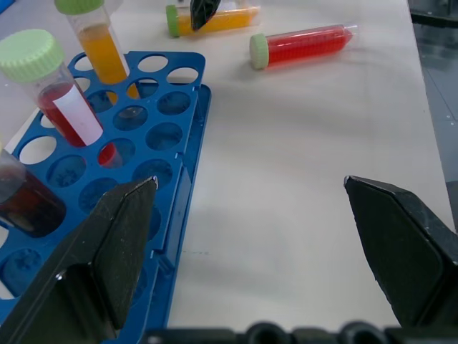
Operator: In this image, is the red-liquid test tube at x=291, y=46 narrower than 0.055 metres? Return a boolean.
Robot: true
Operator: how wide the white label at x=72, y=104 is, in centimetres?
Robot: 1.7 centimetres
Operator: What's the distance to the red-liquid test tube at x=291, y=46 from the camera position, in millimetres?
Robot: 296 millimetres
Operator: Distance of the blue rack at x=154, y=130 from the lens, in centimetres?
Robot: 21.9 centimetres
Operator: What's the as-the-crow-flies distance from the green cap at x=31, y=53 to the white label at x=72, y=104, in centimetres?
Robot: 3.7 centimetres
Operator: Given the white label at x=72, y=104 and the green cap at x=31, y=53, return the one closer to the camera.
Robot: the green cap
